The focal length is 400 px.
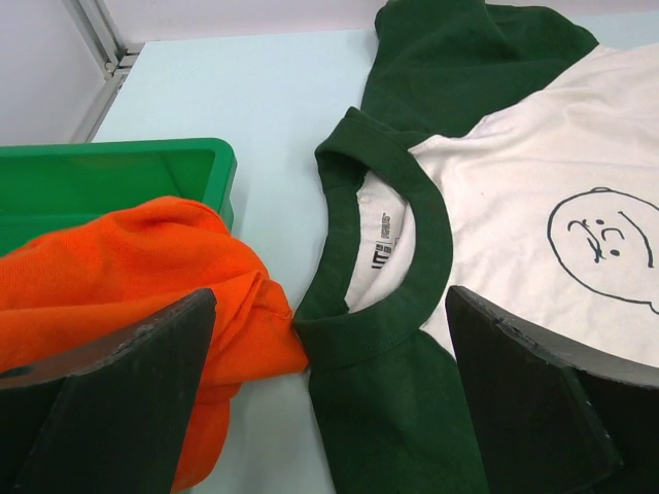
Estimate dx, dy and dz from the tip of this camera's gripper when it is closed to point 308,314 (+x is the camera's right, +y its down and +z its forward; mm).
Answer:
(-12, 20, 85)

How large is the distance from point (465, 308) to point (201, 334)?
89 millimetres

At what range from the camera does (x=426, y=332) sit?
231 millimetres

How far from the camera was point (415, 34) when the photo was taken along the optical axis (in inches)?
15.33

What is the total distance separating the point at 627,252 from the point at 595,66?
0.204 meters

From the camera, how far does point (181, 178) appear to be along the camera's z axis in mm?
285

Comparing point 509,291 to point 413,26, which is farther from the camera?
point 413,26

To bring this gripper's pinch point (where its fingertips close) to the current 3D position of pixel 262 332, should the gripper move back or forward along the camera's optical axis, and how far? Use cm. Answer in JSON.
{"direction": "forward", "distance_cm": 4.6}

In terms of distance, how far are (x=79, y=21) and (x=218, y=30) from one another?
15.6cm

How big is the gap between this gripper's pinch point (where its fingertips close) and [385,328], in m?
0.079

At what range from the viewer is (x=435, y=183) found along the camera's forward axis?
11.60 inches

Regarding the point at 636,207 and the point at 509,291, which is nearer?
the point at 509,291

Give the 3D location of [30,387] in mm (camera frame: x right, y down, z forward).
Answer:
(-47, 21, 61)

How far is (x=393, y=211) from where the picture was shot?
0.290 metres

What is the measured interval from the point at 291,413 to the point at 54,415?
165 millimetres

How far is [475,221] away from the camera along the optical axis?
0.277m

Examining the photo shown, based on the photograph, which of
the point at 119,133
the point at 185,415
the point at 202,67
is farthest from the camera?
the point at 202,67

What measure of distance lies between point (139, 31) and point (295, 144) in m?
0.308

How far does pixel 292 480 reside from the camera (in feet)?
0.651

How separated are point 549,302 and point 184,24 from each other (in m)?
0.502

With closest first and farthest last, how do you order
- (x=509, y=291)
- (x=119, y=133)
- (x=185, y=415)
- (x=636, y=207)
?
(x=185, y=415) → (x=509, y=291) → (x=636, y=207) → (x=119, y=133)

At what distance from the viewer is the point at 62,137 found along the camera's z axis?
0.441 meters

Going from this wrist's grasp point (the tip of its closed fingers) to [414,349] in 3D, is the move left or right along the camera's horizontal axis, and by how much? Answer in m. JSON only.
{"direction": "right", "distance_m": 0.047}

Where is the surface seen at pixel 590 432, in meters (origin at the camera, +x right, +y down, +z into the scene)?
(0.044, 0.031, 0.068)

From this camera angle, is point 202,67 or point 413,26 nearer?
point 413,26

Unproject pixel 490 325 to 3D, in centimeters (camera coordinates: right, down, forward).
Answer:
(4.4, 2.1, 11.1)

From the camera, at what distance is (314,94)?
0.397m
